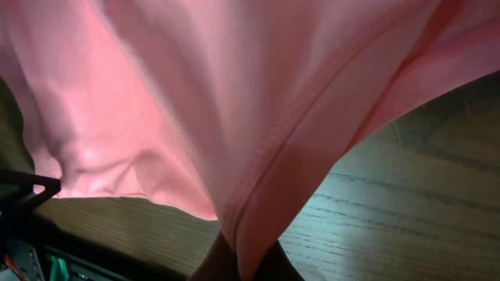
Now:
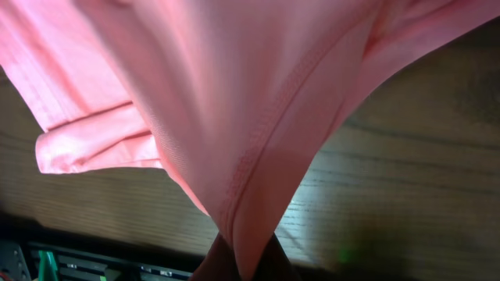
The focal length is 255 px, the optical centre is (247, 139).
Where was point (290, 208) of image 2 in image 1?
[333, 252]
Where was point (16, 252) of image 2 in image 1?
[31, 254]
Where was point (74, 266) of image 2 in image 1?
[85, 277]
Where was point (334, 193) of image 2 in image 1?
[397, 241]
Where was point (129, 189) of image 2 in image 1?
[142, 202]
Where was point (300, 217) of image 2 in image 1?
[345, 264]
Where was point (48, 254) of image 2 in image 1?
[59, 260]
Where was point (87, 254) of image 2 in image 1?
[97, 267]
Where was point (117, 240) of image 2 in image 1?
[129, 256]
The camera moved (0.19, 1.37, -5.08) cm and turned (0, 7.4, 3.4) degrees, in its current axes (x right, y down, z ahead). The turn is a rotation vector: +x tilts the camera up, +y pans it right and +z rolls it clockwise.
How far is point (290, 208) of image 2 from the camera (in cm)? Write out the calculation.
In image 1: (333, 252)
Lens distortion: small
Without the rotation = (333, 252) rotated by (0, -7.4, -3.4) degrees = (304, 244)
Disparity in y = 244 − 208 = 36 px
Pixels from centre = 244 − 139 = 105 px
Depth = (focal length × move down − pixels from centre × move ahead) ÷ disparity = (255 × 1.37 − 105 × (-5.08)) ÷ 36 = (349.35 − (-533.4)) ÷ 36 = 882.75 ÷ 36 = 24.5 cm
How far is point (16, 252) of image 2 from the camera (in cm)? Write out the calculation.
In image 1: (31, 254)
Lens distortion: small
Without the rotation = (31, 254) rotated by (0, -7.4, -3.4) degrees = (-24, 284)
Disparity in x = -24 − 16 = -40 px
Pixels from centre = -24 − 247 = -271 px
Depth = (focal length × move right − pixels from centre × move ahead) ÷ disparity = (255 × 0.19 − (-271) × (-5.08)) ÷ (-40) = (48.45 − 1376.68) ÷ (-40) = -1328.23 ÷ (-40) = 33.2 cm
